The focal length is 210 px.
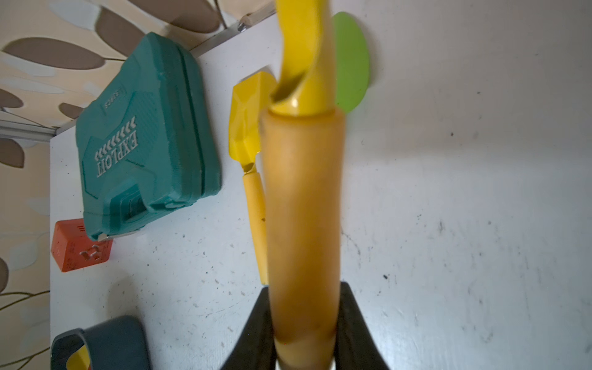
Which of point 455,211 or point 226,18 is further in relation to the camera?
point 226,18

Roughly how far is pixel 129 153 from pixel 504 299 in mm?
369

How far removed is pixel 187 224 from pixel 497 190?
0.32 m

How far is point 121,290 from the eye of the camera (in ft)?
1.17

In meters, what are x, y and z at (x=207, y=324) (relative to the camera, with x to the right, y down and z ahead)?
(-0.117, 0.169, 0.261)

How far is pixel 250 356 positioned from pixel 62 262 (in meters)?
0.45

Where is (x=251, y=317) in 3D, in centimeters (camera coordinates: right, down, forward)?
(-1.9, 4.9, 7.9)

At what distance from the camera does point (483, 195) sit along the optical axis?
14.2 cm

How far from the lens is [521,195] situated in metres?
0.13

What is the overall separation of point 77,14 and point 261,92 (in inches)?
9.90

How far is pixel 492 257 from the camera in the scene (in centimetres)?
13.9

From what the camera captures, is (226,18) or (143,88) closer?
(143,88)

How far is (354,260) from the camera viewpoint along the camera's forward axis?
7.09 inches

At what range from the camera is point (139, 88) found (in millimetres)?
236

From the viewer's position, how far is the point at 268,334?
0.07 m

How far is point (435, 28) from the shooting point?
156 millimetres

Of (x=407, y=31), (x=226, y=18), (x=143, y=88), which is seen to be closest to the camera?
(x=407, y=31)

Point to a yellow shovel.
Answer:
(304,208)
